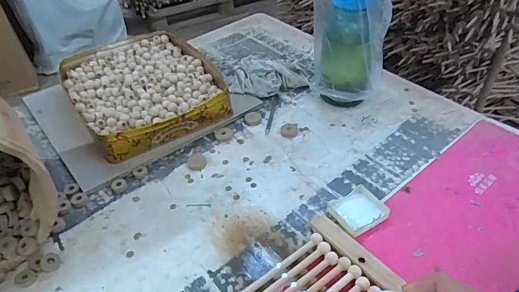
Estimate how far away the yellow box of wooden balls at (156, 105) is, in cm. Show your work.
Edges: (83, 121), (216, 67)
Real span ≈ 32.3 cm
Span in pixels = √((216 − 83)² + (121 − 67)²) = 144 px
Focal length ≈ 380 px
Depth = focal length × real span / span in pixels = 380 × 32.3 / 144 = 85.2 cm
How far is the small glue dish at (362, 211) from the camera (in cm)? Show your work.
Edges: (337, 222), (378, 198)
Real span ≈ 7.6 cm
Span in pixels = √((378 − 337)² + (222 − 198)²) = 48 px
Depth = focal length × real span / span in pixels = 380 × 7.6 / 48 = 60.2 cm
